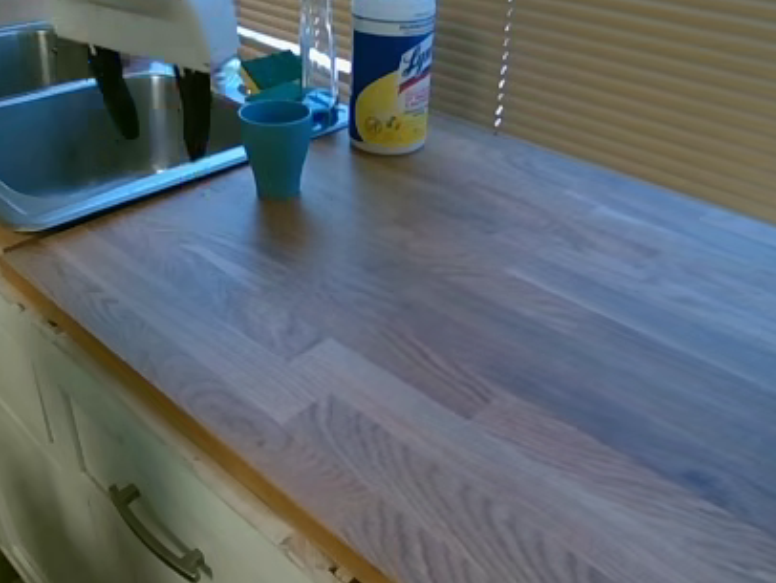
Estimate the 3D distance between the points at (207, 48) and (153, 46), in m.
0.06
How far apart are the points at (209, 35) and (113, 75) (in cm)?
15.2
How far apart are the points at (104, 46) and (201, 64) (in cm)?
12.6
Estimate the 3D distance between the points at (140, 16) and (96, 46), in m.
0.09
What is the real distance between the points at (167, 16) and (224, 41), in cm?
4.9
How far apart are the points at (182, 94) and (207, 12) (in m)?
0.09
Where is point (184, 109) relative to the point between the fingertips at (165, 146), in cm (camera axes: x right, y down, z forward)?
3.0, -2.1, -6.1
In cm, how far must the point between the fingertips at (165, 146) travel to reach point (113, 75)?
7.6
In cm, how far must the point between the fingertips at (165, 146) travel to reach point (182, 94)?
8.3
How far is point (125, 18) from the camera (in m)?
0.60
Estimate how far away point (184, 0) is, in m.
0.55
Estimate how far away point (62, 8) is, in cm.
64.2
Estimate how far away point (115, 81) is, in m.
0.67
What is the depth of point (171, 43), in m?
0.59
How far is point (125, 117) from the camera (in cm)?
69.5
